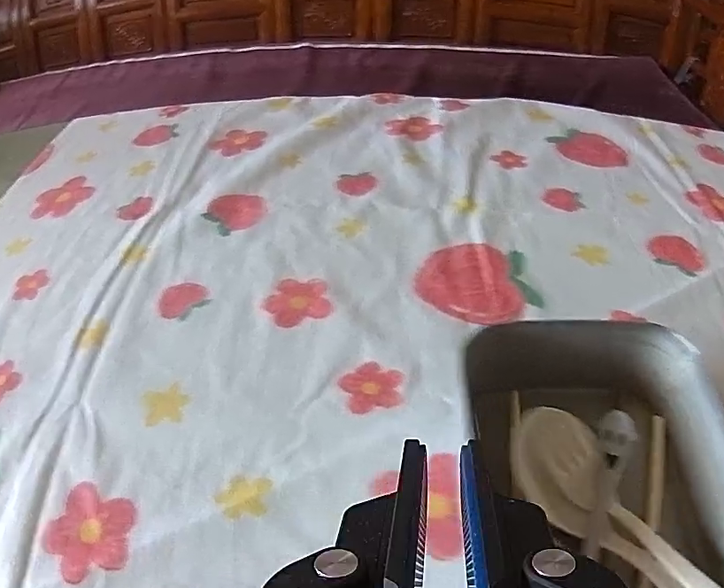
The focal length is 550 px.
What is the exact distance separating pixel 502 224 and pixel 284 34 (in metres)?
0.946

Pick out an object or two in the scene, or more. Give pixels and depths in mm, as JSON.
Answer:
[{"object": "tray", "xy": [701, 410], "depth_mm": 221}]

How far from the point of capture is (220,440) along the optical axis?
270 mm

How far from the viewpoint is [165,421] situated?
0.919 feet

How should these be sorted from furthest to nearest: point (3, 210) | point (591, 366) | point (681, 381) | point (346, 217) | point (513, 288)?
point (3, 210) > point (346, 217) > point (513, 288) > point (591, 366) > point (681, 381)

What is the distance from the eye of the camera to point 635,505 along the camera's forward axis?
0.229 metres

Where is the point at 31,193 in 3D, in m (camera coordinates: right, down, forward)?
(-0.339, -0.104, 0.474)

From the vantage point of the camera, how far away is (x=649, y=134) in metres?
0.534

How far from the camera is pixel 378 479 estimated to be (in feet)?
0.825

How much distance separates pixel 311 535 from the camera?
231 millimetres

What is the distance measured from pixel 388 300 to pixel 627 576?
0.214 m

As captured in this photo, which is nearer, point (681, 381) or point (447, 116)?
point (681, 381)

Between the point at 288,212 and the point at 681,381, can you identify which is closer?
the point at 681,381

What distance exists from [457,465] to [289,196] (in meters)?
0.264

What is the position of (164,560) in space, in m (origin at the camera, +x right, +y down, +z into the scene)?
(-0.097, 0.121, 0.221)

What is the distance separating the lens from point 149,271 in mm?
373

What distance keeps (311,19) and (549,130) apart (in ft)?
2.619

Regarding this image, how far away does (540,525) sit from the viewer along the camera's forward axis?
3.43 inches
